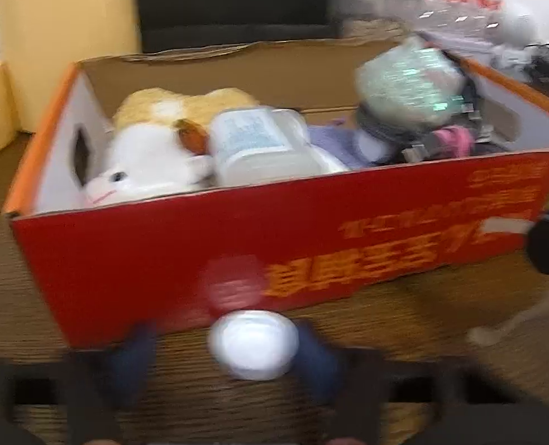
point <399, 242> depth from viewpoint: 17.4 cm.
point <474, 391> depth estimate: 8.3 cm.
camera-to-point <224, 353> distance: 15.3 cm.
point <59, 305>/point <423, 354> farther from lens: Point <423, 354>.
point <167, 158> camera depth: 19.9 cm.
